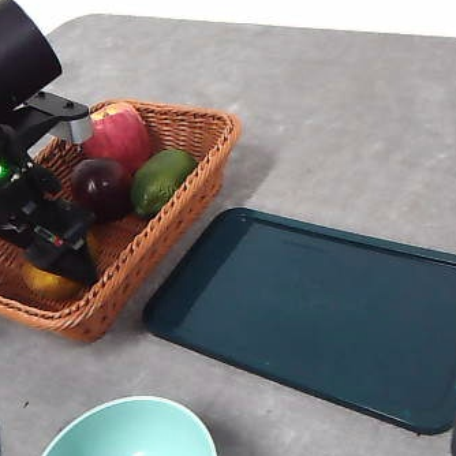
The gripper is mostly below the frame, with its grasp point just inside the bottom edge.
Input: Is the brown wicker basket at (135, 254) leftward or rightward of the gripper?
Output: From what I can see, left.
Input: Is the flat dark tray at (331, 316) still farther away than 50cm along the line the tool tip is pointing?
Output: no
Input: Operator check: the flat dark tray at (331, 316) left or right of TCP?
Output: Right for the flat dark tray at (331, 316).
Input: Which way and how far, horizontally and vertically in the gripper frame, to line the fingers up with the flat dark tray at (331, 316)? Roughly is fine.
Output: The gripper should go 8cm right and 13cm down.
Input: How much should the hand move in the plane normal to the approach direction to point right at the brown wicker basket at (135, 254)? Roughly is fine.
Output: Go 7cm left and 8cm down.
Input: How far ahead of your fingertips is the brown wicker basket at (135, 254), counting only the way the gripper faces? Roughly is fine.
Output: About 37cm.
